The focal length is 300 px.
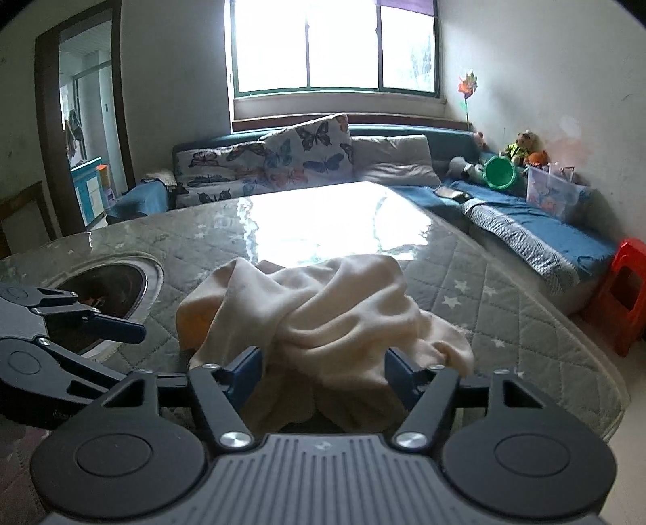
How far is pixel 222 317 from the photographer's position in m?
0.194

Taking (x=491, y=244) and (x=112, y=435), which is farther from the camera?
(x=491, y=244)

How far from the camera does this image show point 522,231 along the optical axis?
4.145 feet

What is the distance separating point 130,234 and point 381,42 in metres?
3.029

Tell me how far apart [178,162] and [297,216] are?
1.603 meters

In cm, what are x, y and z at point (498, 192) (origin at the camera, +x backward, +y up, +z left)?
(-175.4, 61.1, -121.0)

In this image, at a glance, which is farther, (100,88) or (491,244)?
(100,88)

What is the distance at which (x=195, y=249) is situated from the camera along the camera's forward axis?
458 mm

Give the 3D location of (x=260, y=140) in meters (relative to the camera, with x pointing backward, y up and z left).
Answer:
(-1.774, 0.908, 0.405)

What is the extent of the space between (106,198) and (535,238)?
427.8 centimetres

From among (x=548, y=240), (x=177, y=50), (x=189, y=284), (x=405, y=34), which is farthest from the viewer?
(x=405, y=34)

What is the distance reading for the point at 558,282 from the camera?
41.59 inches

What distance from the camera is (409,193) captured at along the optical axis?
5.569 ft

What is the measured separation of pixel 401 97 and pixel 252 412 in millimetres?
3119

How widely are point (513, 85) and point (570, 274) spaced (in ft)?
5.553

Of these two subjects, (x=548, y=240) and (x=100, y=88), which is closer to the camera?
(x=548, y=240)

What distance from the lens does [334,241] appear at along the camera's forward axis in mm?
456

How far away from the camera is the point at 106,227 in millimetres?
595

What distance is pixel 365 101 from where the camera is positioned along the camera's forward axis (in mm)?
2479

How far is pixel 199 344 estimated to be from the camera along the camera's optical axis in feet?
0.745

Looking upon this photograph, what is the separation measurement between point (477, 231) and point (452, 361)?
5.394 feet

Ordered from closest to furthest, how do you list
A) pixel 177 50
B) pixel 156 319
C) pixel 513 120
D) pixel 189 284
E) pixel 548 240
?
pixel 156 319
pixel 189 284
pixel 548 240
pixel 177 50
pixel 513 120

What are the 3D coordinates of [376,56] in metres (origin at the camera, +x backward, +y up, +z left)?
(-2.352, 2.240, -0.543)
